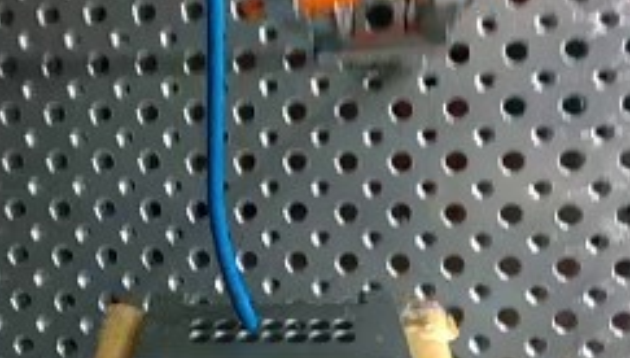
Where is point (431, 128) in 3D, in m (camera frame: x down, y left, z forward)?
(-0.019, -0.043, 0.296)

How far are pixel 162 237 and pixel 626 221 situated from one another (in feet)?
0.579

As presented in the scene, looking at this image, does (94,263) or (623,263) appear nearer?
(623,263)

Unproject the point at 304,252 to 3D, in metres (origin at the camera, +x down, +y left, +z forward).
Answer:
(0.029, 0.004, 0.306)

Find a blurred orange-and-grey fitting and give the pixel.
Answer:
(374, 9)

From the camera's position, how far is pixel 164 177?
1.022 feet

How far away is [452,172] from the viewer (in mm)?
296

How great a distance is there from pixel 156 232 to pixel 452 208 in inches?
4.64

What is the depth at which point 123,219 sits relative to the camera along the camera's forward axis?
31.6 cm

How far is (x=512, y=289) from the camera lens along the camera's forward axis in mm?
296

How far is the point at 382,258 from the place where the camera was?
0.302 meters

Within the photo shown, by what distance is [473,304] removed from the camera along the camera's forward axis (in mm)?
299

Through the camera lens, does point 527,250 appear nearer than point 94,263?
Yes

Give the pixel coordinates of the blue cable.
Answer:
(219,84)

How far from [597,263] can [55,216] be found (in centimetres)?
21.4

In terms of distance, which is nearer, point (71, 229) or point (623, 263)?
point (623, 263)

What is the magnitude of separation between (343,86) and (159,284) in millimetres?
109

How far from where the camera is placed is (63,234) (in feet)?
1.050

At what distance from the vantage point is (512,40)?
11.38 inches
